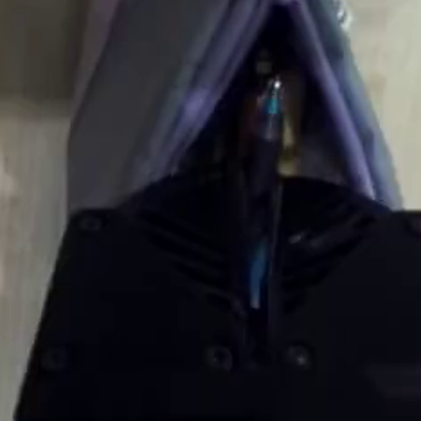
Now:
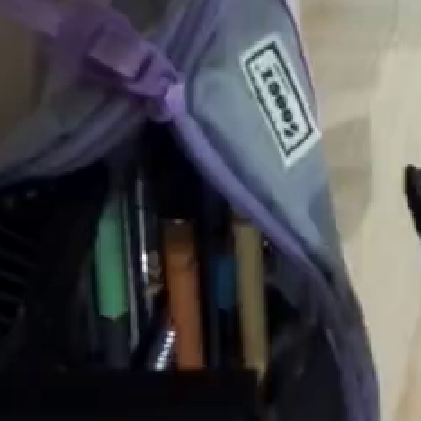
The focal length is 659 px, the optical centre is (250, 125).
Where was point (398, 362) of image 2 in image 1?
hidden
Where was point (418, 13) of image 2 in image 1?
out of view
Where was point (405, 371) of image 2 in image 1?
hidden
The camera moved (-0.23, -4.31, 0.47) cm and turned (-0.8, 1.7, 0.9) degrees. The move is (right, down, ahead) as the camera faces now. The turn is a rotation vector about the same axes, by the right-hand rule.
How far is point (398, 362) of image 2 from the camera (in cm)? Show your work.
In image 1: hidden, so can't triangulate
Depth by eye ~ 32.2 cm
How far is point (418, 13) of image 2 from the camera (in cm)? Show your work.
In image 1: out of view, so can't triangulate
Depth by eye ~ 27.7 cm
